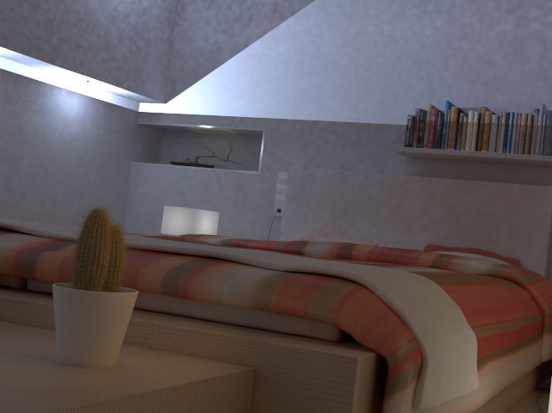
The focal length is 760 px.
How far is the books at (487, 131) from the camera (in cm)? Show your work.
Endpoints: (488, 108), (484, 151)
Physical span ≈ 24.2 cm
Span in pixels = √((488 - 484)² + (151 - 108)²) = 43 px
Depth = focal length · physical span / span in pixels = 760 · 24.2 / 43 = 427.7 cm
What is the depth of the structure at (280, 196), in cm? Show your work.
Endpoints: (283, 171), (278, 215)
Physical span ≈ 28.9 cm
Span in pixels = √((283 - 278)² + (215 - 171)²) = 44 px
Depth = focal length · physical span / span in pixels = 760 · 28.9 / 44 = 499.2 cm
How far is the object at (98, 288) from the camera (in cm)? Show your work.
Endpoints: (91, 208), (104, 367)
Physical span ≈ 28.1 cm
Span in pixels = √((104 - 91)² + (367 - 208)²) = 160 px
Depth = focal length · physical span / span in pixels = 760 · 28.1 / 160 = 133.5 cm
